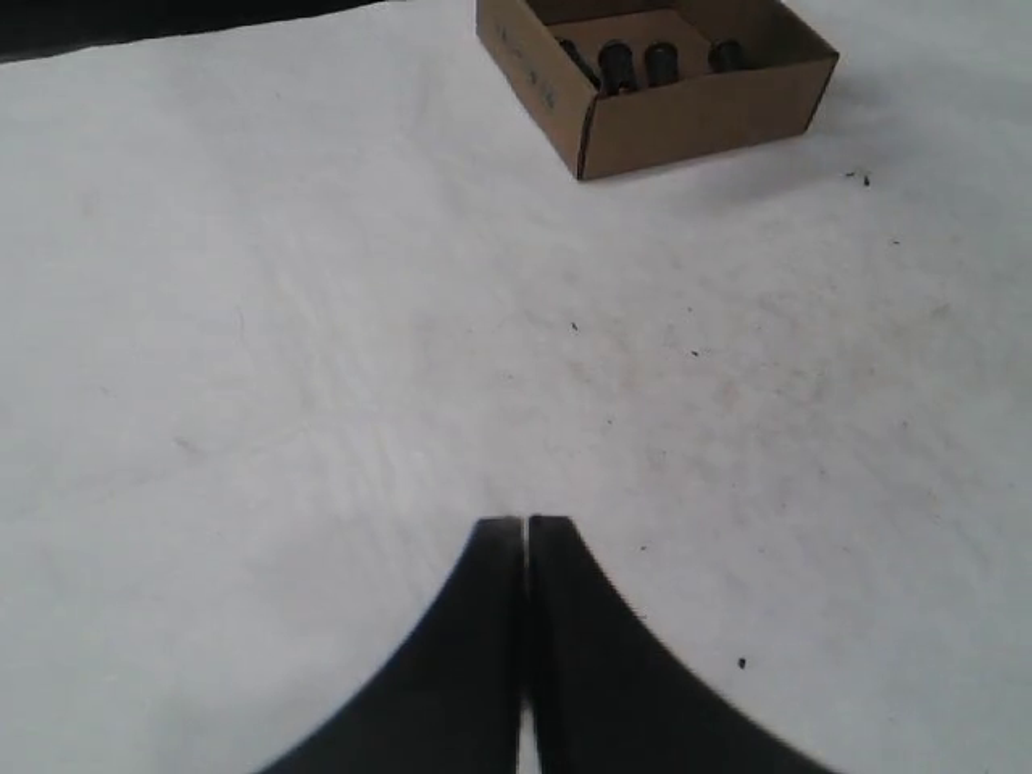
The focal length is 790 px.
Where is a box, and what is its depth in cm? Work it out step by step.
Location: (694, 121)
Edges: (513, 90), (824, 90)
Apparent size = 824 - 513 = 311 px
Real size ≈ 17.5 cm
Depth = focal length * real size / apparent size = 790 * 17.5 / 311 = 44.5 cm
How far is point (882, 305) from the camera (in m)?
0.387
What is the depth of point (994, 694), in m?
0.274
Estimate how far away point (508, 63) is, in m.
0.475
